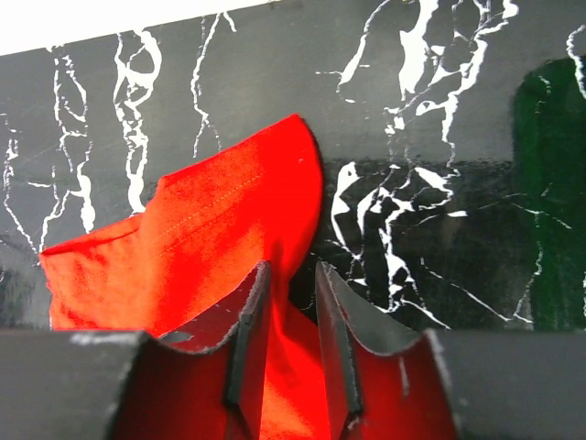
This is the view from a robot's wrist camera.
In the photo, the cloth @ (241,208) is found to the left of the gripper.
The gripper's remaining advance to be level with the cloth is 25mm.
